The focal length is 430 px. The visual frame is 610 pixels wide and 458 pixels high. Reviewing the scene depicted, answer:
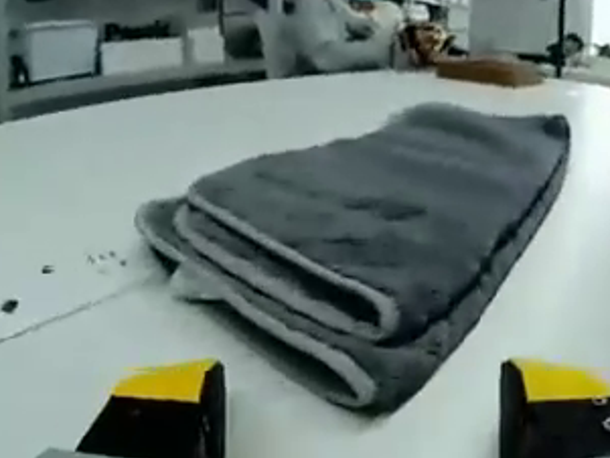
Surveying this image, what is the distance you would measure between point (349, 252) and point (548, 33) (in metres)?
6.014

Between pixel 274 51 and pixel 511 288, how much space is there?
5.010 feet

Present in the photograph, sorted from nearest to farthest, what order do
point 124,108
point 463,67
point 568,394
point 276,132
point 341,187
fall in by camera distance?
point 568,394 < point 341,187 < point 276,132 < point 124,108 < point 463,67

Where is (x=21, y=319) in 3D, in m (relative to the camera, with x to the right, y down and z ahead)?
(-0.128, 0.044, 0.160)

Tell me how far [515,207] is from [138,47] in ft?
7.066

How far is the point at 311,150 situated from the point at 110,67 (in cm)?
193.1

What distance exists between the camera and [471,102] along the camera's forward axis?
73.1 centimetres

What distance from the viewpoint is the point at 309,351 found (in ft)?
0.455

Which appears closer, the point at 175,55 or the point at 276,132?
the point at 276,132

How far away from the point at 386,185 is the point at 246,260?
10.7 centimetres

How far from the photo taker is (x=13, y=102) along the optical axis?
144.2 centimetres

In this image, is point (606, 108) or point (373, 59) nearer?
point (606, 108)

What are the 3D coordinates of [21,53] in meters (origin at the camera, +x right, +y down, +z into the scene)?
(-1.367, -0.752, 1.573)

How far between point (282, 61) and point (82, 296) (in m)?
1.508

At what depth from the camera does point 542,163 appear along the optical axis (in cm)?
28.8

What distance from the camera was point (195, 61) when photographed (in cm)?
225.3

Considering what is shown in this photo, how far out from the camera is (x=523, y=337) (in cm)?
14.9

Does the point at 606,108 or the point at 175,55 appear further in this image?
the point at 175,55

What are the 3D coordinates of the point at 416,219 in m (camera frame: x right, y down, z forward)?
(0.054, -0.004, 0.203)

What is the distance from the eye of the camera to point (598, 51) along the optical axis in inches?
119.12

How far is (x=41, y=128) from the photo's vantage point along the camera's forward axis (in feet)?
1.754

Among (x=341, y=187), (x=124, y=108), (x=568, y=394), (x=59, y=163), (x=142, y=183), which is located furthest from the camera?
(x=124, y=108)

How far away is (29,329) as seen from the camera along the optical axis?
0.506 ft
